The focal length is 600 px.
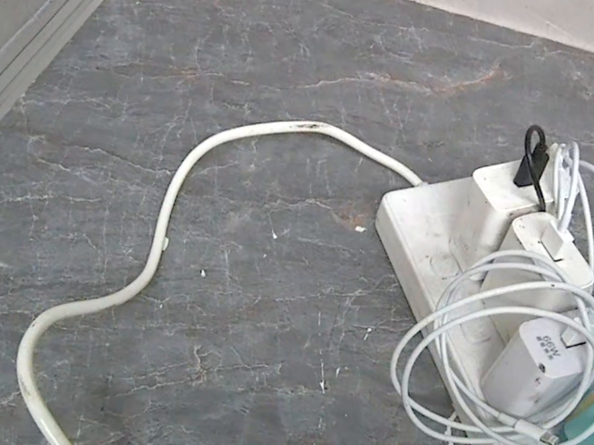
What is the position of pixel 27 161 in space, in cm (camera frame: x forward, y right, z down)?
(41.9, -18.3, -3.8)

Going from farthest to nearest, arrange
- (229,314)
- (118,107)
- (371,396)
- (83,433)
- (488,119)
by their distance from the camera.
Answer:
1. (488,119)
2. (118,107)
3. (229,314)
4. (371,396)
5. (83,433)

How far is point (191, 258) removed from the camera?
15.03 inches

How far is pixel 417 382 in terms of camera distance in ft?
1.127

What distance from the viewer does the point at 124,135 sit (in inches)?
17.36

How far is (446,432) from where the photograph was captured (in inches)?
12.80

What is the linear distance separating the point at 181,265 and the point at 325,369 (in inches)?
4.33

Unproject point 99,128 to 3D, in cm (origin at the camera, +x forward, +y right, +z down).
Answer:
(44.3, -14.2, -6.2)

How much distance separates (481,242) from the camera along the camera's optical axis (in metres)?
0.329

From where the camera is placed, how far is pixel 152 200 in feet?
1.335

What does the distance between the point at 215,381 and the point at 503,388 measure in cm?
15.5

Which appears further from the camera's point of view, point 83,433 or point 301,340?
point 301,340

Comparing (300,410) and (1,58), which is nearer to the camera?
(300,410)

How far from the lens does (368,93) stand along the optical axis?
1.619 feet

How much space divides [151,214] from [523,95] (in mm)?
322

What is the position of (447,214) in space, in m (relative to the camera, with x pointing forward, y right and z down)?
(0.380, 0.096, -0.004)

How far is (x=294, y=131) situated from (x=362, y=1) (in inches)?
7.14

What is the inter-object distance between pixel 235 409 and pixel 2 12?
16.28 inches

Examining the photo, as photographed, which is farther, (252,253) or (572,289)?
(252,253)

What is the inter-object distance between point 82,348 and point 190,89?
21.6cm

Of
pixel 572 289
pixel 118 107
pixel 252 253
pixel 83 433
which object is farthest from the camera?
pixel 118 107

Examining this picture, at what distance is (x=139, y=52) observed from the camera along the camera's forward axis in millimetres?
498

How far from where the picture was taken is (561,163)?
12.80 inches
